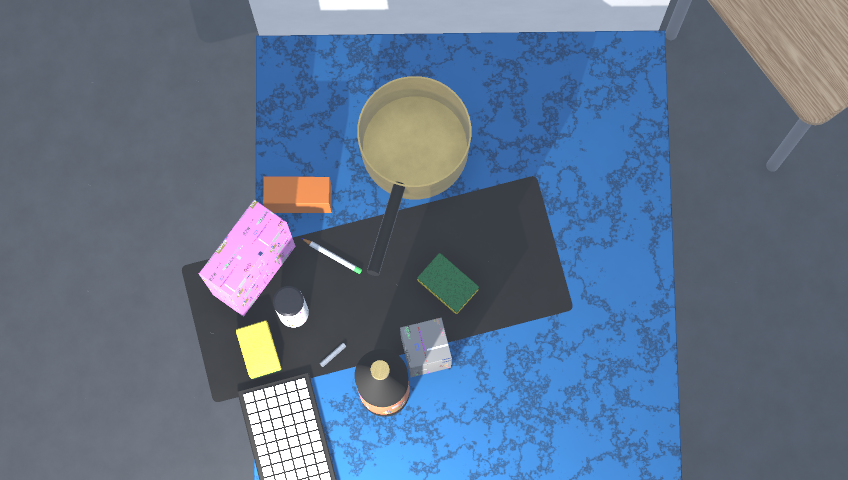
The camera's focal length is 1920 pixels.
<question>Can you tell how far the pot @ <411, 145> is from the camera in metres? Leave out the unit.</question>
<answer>3.46</answer>
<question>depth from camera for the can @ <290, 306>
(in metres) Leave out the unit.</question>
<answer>3.27</answer>
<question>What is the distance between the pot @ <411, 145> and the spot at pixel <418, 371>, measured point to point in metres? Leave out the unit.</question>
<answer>0.42</answer>
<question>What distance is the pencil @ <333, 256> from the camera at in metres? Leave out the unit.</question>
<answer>3.41</answer>
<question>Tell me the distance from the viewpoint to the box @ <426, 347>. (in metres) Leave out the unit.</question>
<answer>3.26</answer>
